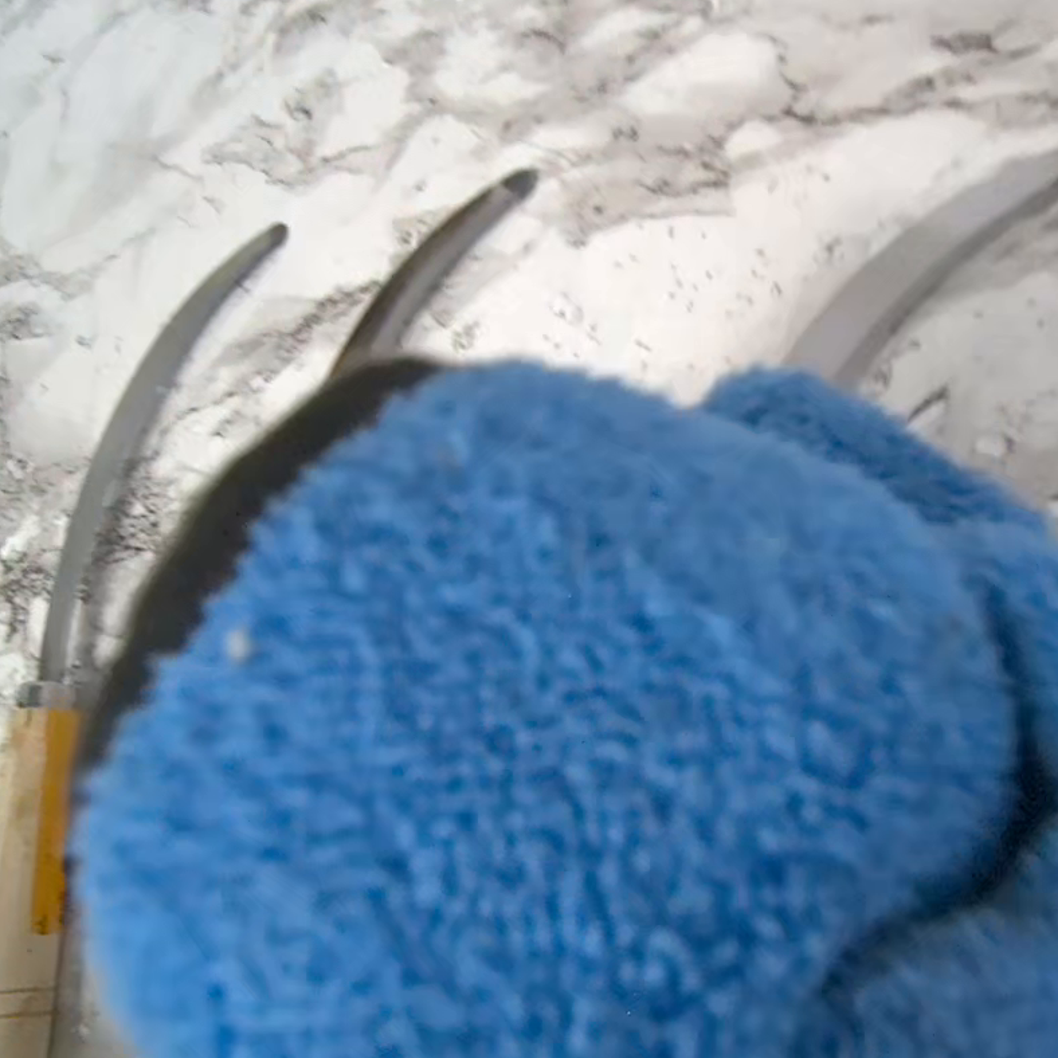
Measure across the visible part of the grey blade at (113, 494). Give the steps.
Physical span ≈ 13.9 cm
Opposite edges: (40, 642), (236, 251)
Apparent span = √((236 − 40)² + (642 − 251)²) = 437 px
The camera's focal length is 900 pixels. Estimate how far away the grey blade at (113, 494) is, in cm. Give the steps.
Distance = focal length × physical span ÷ apparent span = 900 × 13.9 ÷ 437 = 28.6 cm
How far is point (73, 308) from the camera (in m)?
0.35
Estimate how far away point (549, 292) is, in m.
0.24
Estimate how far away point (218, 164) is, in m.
0.33
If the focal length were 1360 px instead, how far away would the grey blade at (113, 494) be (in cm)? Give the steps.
Distance = focal length × physical span ÷ apparent span = 1360 × 13.9 ÷ 437 = 43.3 cm
